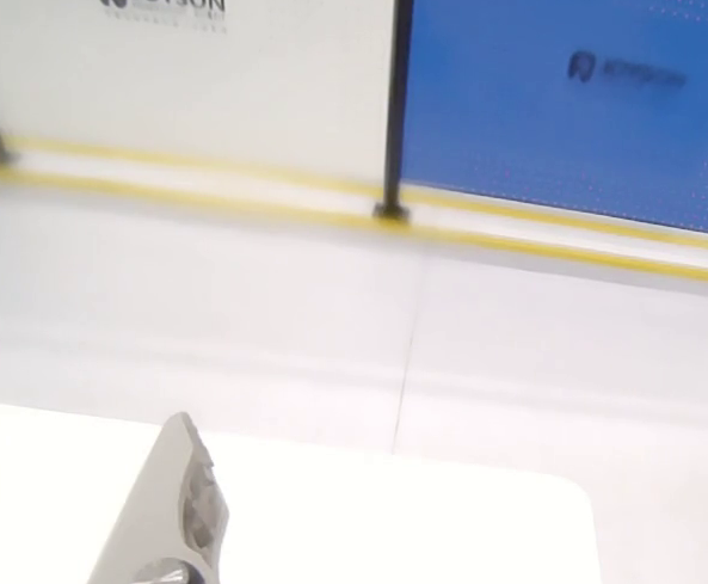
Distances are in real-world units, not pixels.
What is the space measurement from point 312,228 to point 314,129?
1.212 ft

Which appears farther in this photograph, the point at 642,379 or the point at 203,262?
the point at 203,262

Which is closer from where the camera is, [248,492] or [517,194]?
[248,492]

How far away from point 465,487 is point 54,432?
0.33 m

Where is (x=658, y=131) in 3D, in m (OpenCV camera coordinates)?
(1.027, -0.572, 1.878)

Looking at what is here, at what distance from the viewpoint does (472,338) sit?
1595 mm

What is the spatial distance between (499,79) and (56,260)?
4.718 ft

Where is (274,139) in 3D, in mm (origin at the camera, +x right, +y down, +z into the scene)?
(-266, -527, 2230)

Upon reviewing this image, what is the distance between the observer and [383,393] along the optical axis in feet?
4.68

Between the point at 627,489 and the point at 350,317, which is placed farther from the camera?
the point at 350,317

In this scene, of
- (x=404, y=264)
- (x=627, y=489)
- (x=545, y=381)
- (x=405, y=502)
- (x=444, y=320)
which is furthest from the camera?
(x=404, y=264)

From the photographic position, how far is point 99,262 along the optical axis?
6.175ft

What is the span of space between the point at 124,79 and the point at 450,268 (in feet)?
4.13

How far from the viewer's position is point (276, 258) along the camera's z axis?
6.259ft

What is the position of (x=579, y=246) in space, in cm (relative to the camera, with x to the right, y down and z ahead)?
(80.2, -18.1, 201.6)

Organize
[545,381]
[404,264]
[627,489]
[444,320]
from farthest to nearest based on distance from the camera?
1. [404,264]
2. [444,320]
3. [545,381]
4. [627,489]

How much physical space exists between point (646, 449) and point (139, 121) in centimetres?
200.8

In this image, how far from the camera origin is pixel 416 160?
7.016 feet

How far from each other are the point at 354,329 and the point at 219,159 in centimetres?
100.5

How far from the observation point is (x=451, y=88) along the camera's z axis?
1982mm

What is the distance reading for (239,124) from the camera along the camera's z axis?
223.2 cm

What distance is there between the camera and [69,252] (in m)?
1.93

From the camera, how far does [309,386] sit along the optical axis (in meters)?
1.46
